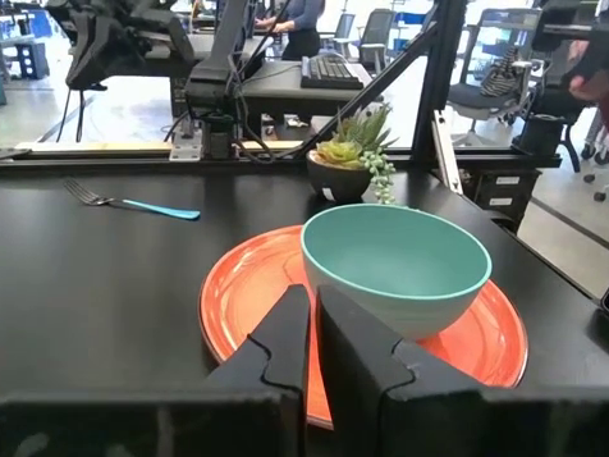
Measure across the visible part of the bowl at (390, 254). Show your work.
Actual size ≈ 14.7 cm
Edge pixels: (309, 220), (471, 302)
Apparent size = √((471 - 309)² + (302 - 220)²) = 182 px
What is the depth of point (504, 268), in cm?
45.0
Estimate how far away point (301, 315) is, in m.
0.085
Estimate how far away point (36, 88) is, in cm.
489.5
